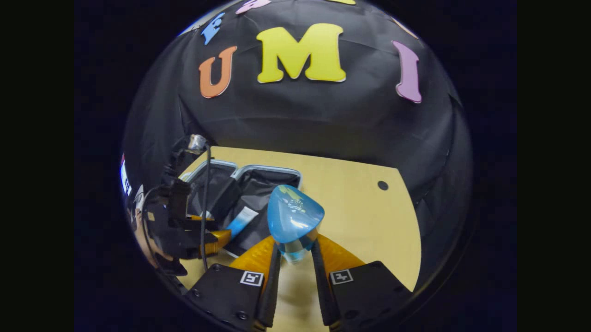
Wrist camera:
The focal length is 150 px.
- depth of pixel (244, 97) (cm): 57.4
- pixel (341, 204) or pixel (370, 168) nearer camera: pixel (341, 204)
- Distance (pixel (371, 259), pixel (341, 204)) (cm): 22.0
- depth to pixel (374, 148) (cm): 55.6
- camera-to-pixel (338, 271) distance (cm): 6.4
